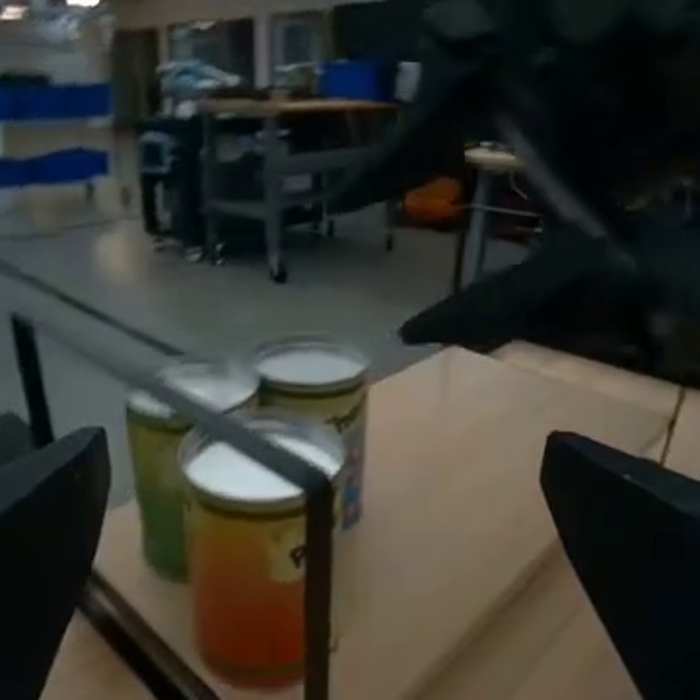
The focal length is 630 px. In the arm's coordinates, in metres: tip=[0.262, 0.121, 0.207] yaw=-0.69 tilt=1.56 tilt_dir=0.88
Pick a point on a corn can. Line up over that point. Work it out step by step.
Corn can: pixel (245, 506)
Where the gripper would land: below the image
Offset right in the image ~ -0.020 m
Offset up in the image ~ 0.100 m
Image right, in the arm's axes = (cos(yaw), sin(yaw)) = (cos(-0.69), sin(-0.69)) = (0.771, -0.637)
Image up, in the arm's axes = (-sin(yaw), cos(yaw)) = (0.637, 0.771)
Move = offset right * image right + offset up * image up = -0.020 * (0.771, -0.637) + 0.100 * (0.637, 0.771) = (0.048, 0.090) m
Target = tip + move = (0.262, 0.121) + (0.048, 0.090) = (0.310, 0.211) m
Distance to move = sqrt(0.048**2 + 0.090**2) = 0.102 m
Lined up already (within 0.02 m)? 0.102 >= 0.02, so no
